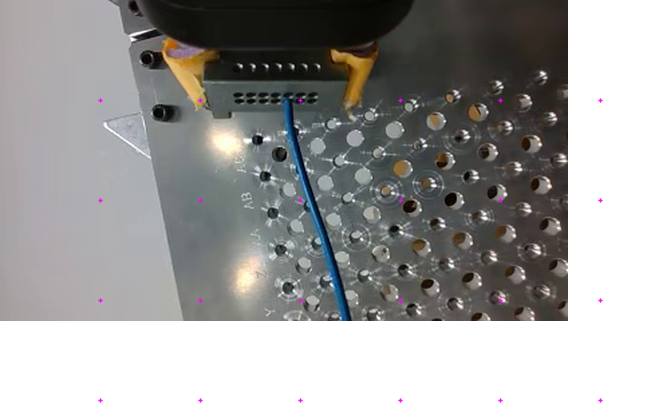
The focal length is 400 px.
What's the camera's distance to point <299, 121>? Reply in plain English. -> 21.0 cm from the camera.
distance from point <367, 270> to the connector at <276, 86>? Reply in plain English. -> Close to 13.4 cm.
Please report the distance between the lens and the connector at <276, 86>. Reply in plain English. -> The depth is 10.8 cm.
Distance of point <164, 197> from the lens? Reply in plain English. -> 22.4 cm.
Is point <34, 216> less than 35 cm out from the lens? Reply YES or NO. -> YES.
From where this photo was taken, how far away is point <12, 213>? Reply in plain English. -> Depth: 26.0 cm.
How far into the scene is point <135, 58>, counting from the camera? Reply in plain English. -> 22.4 cm.
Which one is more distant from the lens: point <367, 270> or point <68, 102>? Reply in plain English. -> I'd go with point <68, 102>.
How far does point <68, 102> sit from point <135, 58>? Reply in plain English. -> Looks like 6.3 cm.
